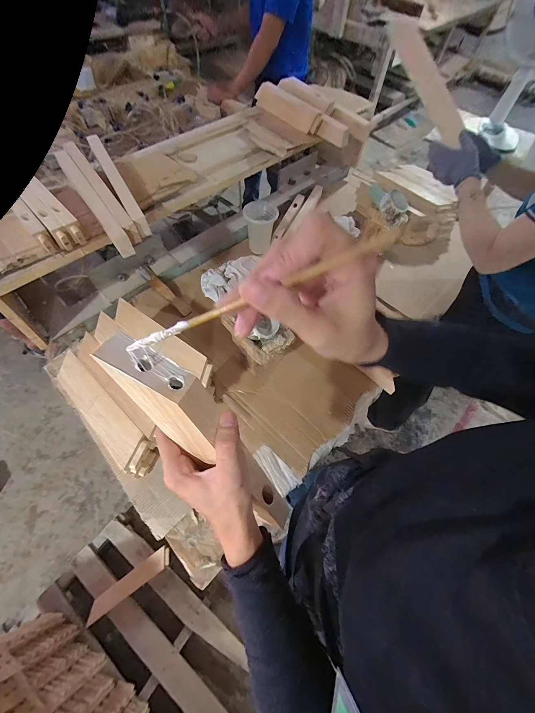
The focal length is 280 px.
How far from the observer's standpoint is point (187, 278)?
92.5cm

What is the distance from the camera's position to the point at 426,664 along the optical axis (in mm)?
150

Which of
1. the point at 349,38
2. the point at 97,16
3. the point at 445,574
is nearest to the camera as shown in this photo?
the point at 445,574

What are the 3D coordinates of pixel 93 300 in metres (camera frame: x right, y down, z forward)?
(-0.495, -0.158, 0.804)

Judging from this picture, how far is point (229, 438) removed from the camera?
0.24 m

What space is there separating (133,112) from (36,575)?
1866 mm

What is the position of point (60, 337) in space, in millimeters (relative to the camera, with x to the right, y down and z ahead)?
(-566, -52, 774)

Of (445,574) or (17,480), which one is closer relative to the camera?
(445,574)

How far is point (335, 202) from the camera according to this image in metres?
1.23

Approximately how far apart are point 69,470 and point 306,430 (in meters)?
1.14

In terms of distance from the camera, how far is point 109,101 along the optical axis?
1.17m

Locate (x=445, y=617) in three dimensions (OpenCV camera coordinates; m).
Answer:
(0.102, 0.149, 0.161)

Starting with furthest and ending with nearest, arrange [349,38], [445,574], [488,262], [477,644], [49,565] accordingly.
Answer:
[349,38] → [49,565] → [488,262] → [445,574] → [477,644]

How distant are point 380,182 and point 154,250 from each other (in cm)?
89.4

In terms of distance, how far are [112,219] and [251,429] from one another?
56.7cm

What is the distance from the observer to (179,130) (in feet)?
3.84

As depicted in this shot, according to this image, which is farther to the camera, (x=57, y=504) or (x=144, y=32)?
(x=144, y=32)

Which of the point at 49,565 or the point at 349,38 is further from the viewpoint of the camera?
the point at 349,38

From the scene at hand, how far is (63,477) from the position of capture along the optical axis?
1215 mm

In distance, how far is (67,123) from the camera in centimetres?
103.7

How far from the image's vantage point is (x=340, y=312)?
0.617 ft

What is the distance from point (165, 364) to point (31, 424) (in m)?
1.57

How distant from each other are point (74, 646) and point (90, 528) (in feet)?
1.17
